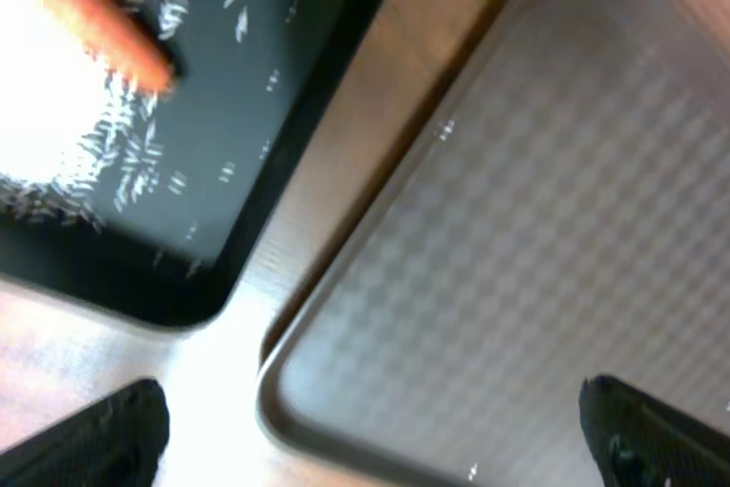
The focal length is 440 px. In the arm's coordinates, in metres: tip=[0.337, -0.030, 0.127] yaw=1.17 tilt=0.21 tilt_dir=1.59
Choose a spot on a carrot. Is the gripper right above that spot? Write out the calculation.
Carrot: at (104, 35)
Spot straight below the gripper: (316, 213)
Offset right in the image ≈ -0.078 m
Offset up in the image ≈ 0.079 m
Image right, in the arm's axes = (cos(yaw), sin(yaw)) = (cos(1.17), sin(1.17)) = (0.390, 0.921)
Image up, in the arm's axes = (-sin(yaw), cos(yaw)) = (-0.921, 0.390)
Move = offset right · image right + offset up · image up = -0.078 · (0.390, 0.921) + 0.079 · (-0.921, 0.390) = (-0.103, -0.041) m
Target = tip + move = (0.337, -0.030) + (-0.103, -0.041) = (0.234, -0.071) m
Distance to move = √((-0.103)² + (-0.041)²) = 0.111 m
Lined up (within 0.02 m)? 0.111 ≥ 0.02, so no
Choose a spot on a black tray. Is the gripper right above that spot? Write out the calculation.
Black tray: at (146, 259)
Spot straight below the gripper: (316, 213)
Offset right in the image ≈ -0.083 m
Offset up in the image ≈ -0.018 m
Image right, in the arm's axes = (cos(yaw), sin(yaw)) = (cos(1.17), sin(1.17)) = (0.390, 0.921)
Image up, in the arm's axes = (-sin(yaw), cos(yaw)) = (-0.921, 0.390)
Move = offset right · image right + offset up · image up = -0.083 · (0.390, 0.921) + (-0.018) · (-0.921, 0.390) = (-0.016, -0.083) m
Target = tip + move = (0.337, -0.030) + (-0.016, -0.083) = (0.321, -0.113) m
Distance to move = √((-0.016)² + (-0.083)²) = 0.085 m
Lined up (within 0.02 m)? 0.085 ≥ 0.02, so no
